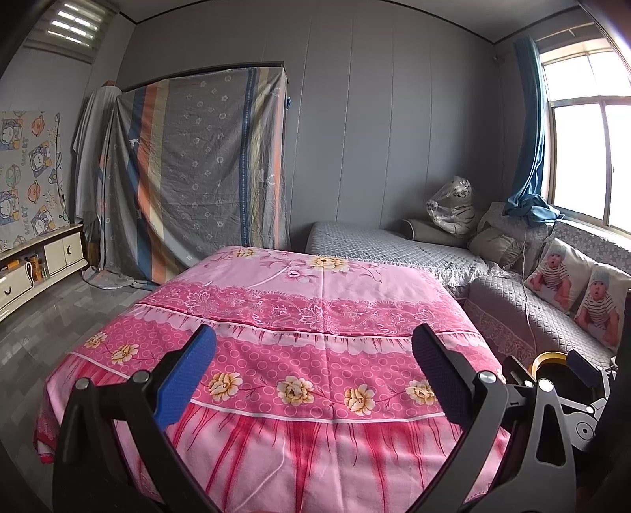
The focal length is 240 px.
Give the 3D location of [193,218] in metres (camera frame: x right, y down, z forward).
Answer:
(-0.854, -0.268, 1.528)

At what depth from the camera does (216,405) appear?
226mm

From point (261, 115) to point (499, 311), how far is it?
1.760 m

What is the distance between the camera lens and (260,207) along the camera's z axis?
5.025 ft

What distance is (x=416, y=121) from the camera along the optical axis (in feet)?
5.995

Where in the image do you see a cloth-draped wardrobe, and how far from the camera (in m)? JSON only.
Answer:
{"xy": [197, 174], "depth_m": 1.449}

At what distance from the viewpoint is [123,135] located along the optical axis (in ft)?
4.256

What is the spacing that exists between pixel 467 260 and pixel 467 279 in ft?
1.135

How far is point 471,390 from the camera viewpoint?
0.186 feet

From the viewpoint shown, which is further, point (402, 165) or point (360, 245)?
point (402, 165)

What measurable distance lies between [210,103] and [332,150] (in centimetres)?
106.6

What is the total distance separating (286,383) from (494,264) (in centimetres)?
165.7

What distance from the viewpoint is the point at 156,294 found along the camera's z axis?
0.436 m

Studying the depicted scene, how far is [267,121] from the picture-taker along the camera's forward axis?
4.478ft

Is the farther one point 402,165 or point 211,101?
point 402,165

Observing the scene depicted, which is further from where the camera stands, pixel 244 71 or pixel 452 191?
pixel 452 191

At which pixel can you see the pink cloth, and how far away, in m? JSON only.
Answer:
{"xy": [316, 300], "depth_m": 0.506}

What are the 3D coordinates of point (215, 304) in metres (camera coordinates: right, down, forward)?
(-0.198, 0.096, 0.447)

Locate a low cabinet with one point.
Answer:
[36,268]

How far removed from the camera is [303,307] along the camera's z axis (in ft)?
1.565
